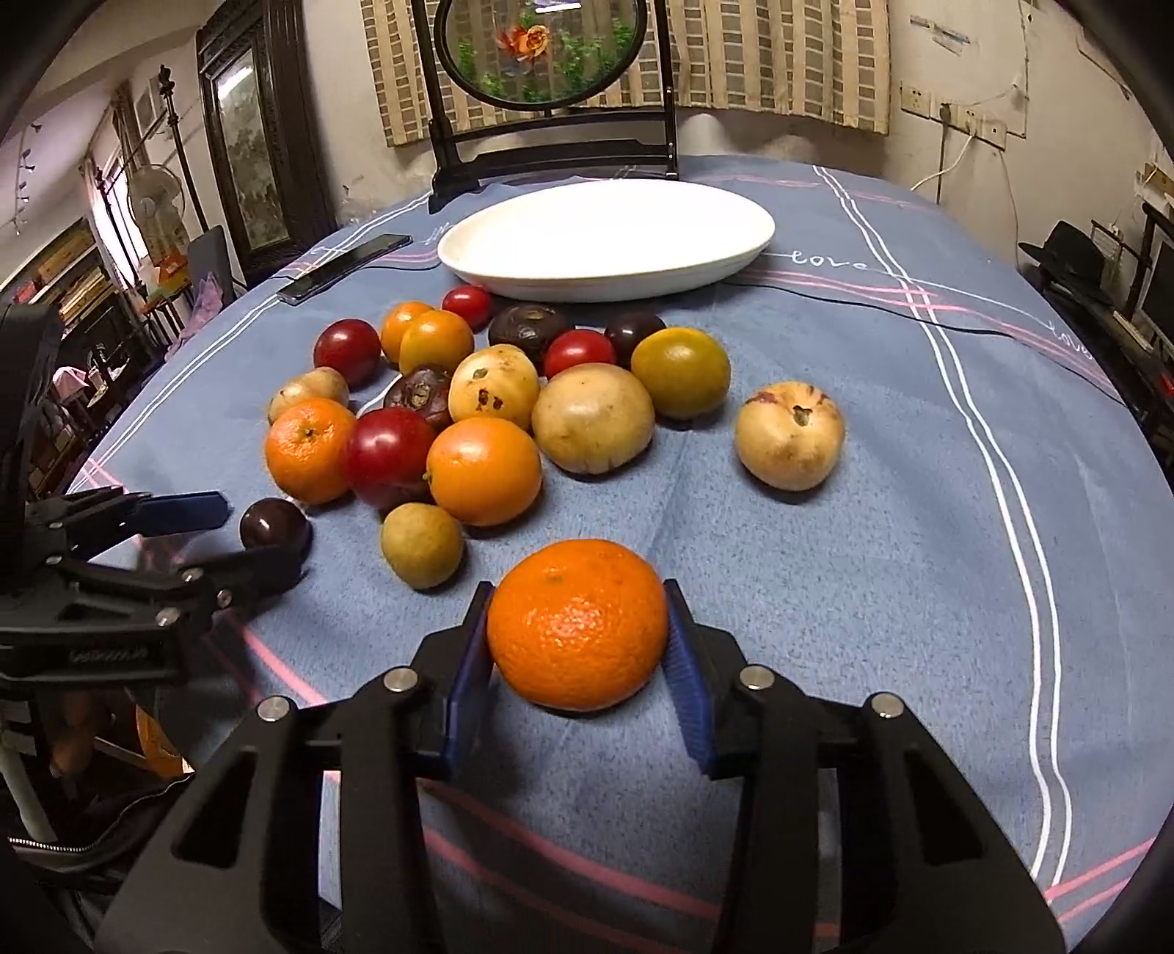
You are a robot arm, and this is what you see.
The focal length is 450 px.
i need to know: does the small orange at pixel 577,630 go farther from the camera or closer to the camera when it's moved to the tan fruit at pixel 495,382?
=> farther
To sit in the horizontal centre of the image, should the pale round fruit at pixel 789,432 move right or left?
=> left
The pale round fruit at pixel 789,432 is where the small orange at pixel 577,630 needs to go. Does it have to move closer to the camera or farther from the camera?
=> farther
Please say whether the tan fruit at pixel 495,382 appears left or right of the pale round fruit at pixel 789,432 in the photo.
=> left
